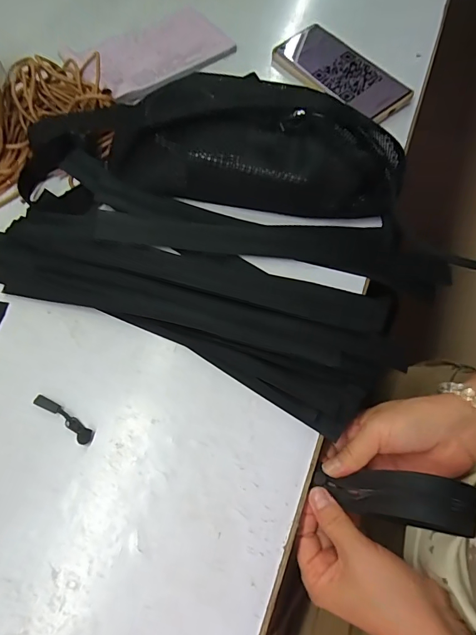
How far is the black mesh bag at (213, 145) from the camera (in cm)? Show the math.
Opposite edges: (28, 133), (406, 161)
Actual size parallel to the image plane ≈ 37.3 cm
Size in pixels = √((406 − 28)² + (161 − 133)²) = 379 px
Focal length ≈ 390 px
Distance = focal length × actual size ÷ size in pixels = 390 × 37.3 ÷ 379 = 38.4 cm
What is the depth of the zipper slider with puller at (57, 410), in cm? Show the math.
Opposite edges: (38, 395), (91, 442)
Actual size parallel to the image plane ≈ 6.0 cm
Size in pixels = √((91 − 38)² + (442 − 395)²) = 71 px
Distance = focal length × actual size ÷ size in pixels = 390 × 6.0 ÷ 71 = 33.0 cm
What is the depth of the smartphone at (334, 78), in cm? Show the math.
Opposite edges: (284, 40), (404, 107)
Actual size parallel to the image plane ≈ 16.3 cm
Size in pixels = √((404 − 284)² + (107 − 40)²) = 137 px
Distance = focal length × actual size ÷ size in pixels = 390 × 16.3 ÷ 137 = 46.4 cm
